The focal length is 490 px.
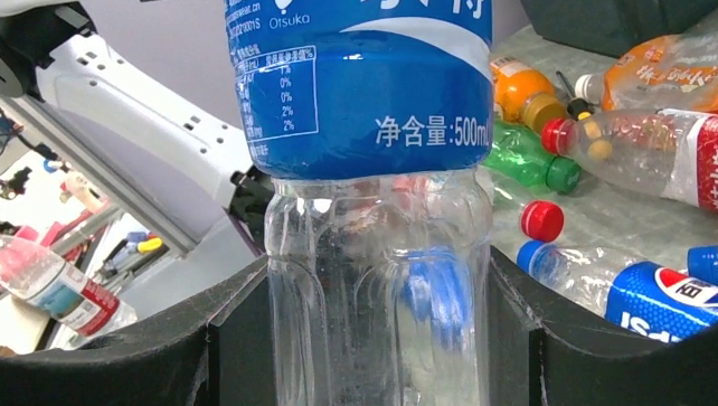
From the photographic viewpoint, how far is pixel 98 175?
28.81 inches

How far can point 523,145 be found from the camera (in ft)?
1.436

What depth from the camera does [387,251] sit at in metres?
0.107

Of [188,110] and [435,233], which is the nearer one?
[435,233]

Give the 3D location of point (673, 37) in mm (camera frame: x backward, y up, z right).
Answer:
(-427, 157, 298)

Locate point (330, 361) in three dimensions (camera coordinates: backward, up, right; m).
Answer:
(-0.109, -0.035, -0.006)

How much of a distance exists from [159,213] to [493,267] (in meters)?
0.757

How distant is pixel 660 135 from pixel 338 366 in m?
0.317

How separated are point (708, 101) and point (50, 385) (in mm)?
409

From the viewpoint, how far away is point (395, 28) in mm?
97

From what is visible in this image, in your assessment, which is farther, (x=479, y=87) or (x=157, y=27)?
(x=157, y=27)

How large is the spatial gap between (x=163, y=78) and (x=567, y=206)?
1.835 feet

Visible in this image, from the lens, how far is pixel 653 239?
0.342m

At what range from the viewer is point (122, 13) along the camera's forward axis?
0.642 metres

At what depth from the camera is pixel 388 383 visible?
0.108 m

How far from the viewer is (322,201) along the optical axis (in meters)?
0.109

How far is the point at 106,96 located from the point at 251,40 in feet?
1.305

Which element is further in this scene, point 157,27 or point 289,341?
point 157,27

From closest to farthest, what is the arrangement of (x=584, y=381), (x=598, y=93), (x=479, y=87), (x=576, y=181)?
(x=584, y=381)
(x=479, y=87)
(x=576, y=181)
(x=598, y=93)

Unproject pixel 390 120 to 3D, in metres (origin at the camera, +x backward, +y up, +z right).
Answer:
(-0.099, 0.017, 0.007)

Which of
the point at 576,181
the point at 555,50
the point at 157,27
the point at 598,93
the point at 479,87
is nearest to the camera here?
the point at 479,87

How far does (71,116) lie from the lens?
69.3 centimetres

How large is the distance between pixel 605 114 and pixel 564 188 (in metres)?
0.077
